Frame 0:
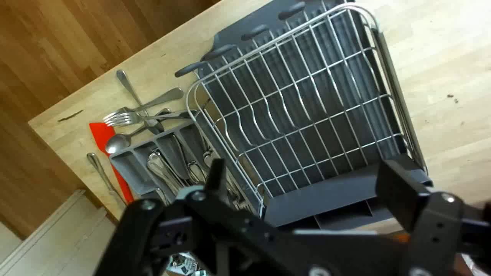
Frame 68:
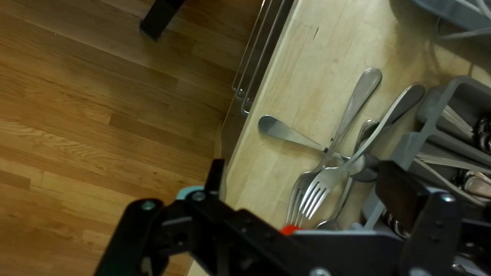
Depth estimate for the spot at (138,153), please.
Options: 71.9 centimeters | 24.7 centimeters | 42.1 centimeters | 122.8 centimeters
122.8 centimeters
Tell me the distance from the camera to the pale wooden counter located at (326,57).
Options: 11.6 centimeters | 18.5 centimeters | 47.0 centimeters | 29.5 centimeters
29.5 centimeters
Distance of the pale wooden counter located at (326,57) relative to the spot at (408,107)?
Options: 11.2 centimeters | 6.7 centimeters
11.2 centimeters
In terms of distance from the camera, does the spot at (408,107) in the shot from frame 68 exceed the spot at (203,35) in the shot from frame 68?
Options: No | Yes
No
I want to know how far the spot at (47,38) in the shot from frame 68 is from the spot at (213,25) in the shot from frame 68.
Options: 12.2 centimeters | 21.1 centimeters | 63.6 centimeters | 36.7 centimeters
63.6 centimeters
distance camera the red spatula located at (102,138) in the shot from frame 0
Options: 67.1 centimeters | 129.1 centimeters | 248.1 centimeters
67.1 centimeters
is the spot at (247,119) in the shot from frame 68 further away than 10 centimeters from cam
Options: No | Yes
Yes
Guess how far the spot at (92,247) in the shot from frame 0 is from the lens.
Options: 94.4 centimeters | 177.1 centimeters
177.1 centimeters
